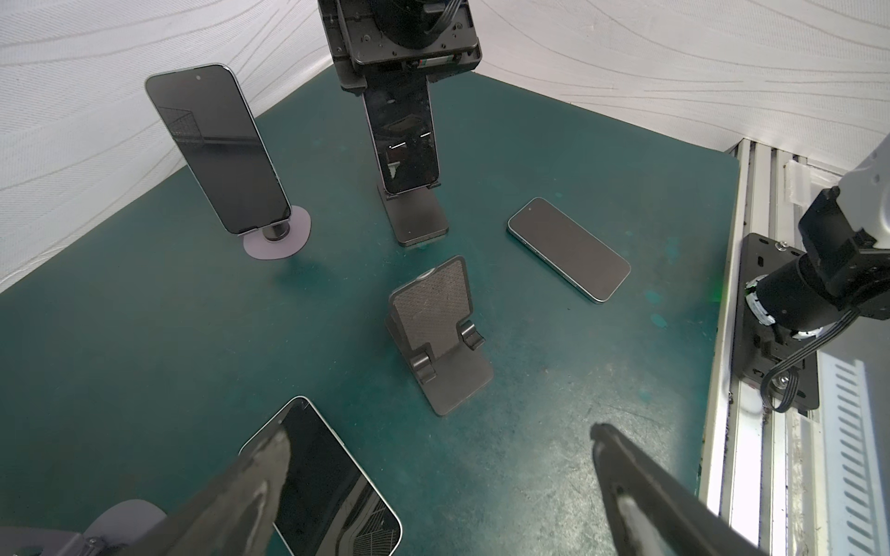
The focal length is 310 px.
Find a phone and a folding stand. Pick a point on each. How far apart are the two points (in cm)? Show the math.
Phone: pixel (196, 97), depth ≈ 27.9 cm
Folding stand: pixel (431, 329), depth ≈ 26.6 cm
Offset in the image plane ≈ 28.4 cm
Depth offset = 27.9 - 26.6 = 1.3 cm
Total distance = sqrt(offset in the image plane^2 + depth offset^2) = sqrt(28.4^2 + 1.3^2) = 28.4 cm
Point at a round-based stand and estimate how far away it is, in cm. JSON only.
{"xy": [264, 249], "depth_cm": 39.5}
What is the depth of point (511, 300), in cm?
36.2
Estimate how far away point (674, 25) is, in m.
0.456
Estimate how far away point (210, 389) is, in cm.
31.1
